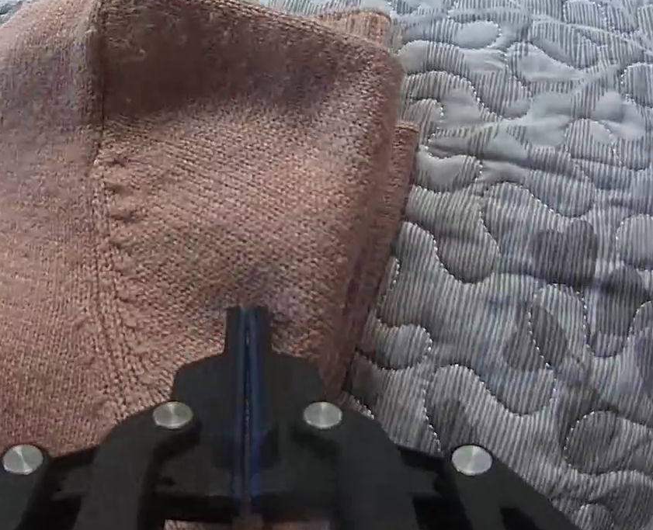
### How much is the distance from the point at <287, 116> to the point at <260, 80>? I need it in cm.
1.4 centimeters

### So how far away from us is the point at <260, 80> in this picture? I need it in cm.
12.8 centimeters

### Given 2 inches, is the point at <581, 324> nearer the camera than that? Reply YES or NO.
NO

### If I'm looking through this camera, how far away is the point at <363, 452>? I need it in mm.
75 millimeters

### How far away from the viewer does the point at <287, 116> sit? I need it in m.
0.128 meters

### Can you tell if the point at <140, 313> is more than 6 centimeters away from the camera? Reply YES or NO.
YES

